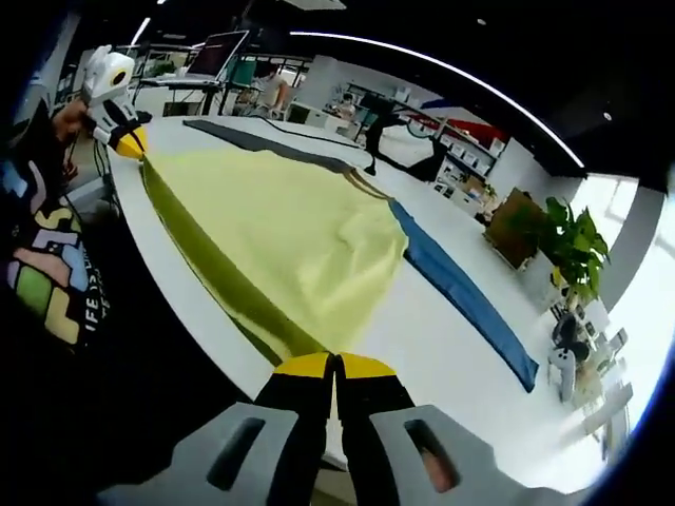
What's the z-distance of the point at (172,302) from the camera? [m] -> 0.12 m
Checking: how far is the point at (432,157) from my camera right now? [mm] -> 1063 mm
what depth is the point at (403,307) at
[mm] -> 218 mm
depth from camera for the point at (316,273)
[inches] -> 8 in
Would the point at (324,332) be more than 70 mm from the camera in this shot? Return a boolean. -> True
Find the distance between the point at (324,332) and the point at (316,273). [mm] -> 58 mm
